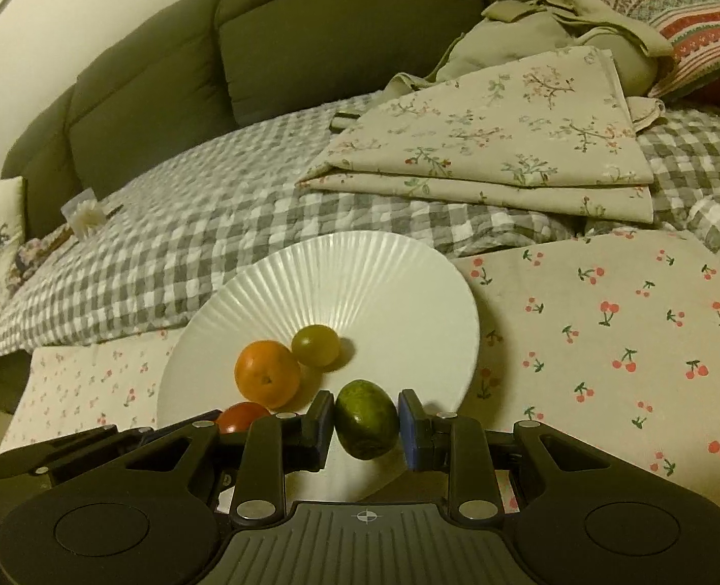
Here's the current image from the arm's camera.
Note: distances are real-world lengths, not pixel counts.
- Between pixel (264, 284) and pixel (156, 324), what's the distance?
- Around 5.8 inches.
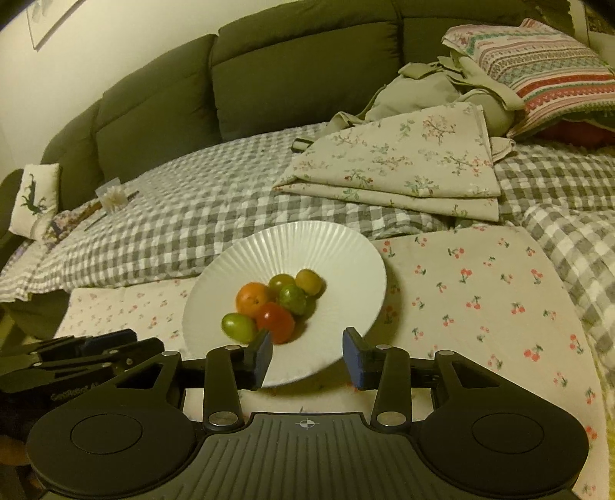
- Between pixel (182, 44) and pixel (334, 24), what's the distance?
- Around 22.9 inches.
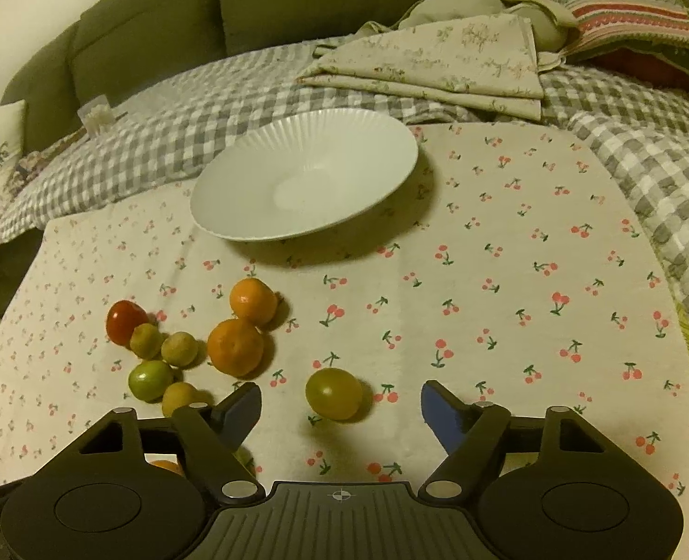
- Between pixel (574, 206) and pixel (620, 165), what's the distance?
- Around 3.1 inches.
